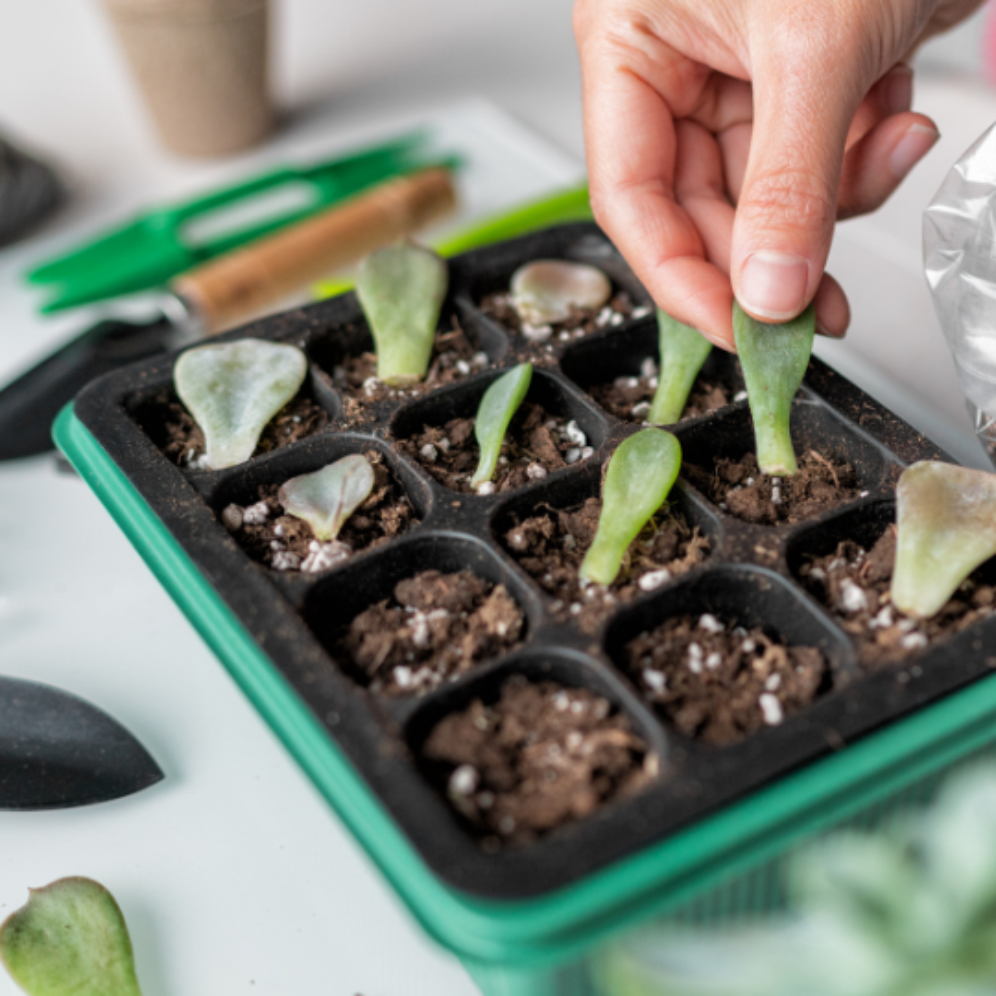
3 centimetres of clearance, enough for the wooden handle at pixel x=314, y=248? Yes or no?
yes
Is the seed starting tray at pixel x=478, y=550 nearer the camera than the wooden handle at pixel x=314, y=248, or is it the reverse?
the seed starting tray
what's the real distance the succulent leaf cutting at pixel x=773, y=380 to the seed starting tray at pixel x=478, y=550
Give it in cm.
~6.9 centimetres
